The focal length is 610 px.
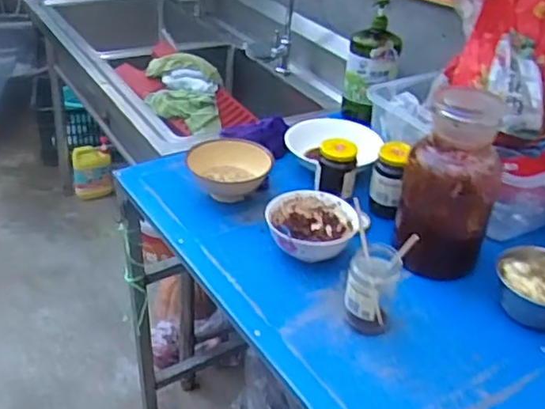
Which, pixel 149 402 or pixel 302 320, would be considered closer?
pixel 302 320

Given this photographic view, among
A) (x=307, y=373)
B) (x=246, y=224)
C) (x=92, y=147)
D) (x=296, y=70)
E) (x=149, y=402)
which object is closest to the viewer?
(x=307, y=373)

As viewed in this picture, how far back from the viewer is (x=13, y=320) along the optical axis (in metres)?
1.821

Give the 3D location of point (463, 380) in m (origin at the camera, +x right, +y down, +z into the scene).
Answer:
(0.249, 0.230, 0.796)

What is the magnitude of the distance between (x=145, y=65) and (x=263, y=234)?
0.843 meters

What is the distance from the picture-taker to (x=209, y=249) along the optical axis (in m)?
0.989

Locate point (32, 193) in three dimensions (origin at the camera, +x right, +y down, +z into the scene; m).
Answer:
(-0.922, -0.042, 2.340)

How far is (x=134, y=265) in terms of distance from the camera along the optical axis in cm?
126.1

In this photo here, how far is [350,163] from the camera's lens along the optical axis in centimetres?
106.3

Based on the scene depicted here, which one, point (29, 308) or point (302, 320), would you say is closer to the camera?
point (302, 320)

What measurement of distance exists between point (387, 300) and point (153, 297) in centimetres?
107.5

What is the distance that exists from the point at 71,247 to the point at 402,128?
140.0 centimetres

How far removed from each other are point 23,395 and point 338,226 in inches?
42.61

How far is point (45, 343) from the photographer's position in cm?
175.6

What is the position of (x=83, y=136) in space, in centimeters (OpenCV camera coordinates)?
(-72.8, -26.2, 235.1)

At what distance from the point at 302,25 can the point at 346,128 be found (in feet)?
2.060

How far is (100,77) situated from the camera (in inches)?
61.14

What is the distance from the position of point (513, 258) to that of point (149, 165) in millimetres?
685

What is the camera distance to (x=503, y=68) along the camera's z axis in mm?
1046

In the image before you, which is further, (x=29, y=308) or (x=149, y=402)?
(x=29, y=308)

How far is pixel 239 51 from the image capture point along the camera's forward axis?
1.801 m

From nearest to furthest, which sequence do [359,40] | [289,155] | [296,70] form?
[289,155] → [359,40] → [296,70]

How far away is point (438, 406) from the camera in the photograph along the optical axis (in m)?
0.763
